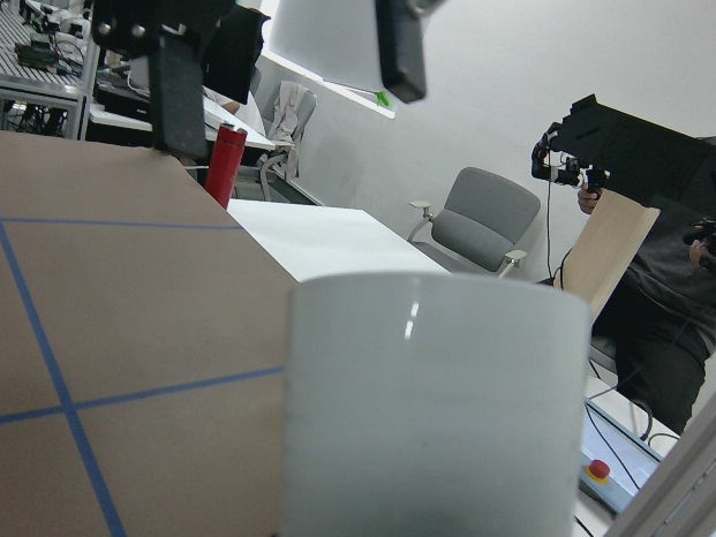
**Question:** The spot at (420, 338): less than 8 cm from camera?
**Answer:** no

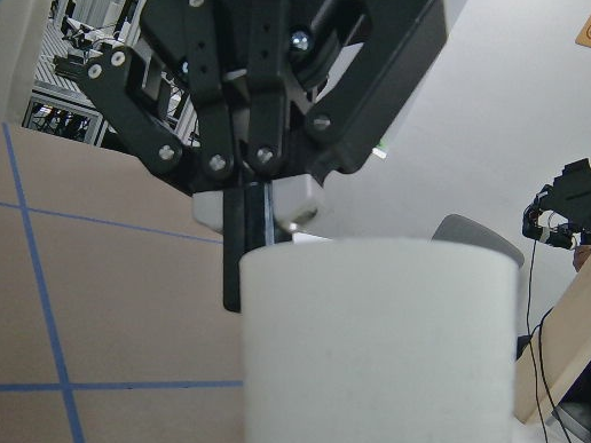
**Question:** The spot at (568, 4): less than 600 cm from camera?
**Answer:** yes

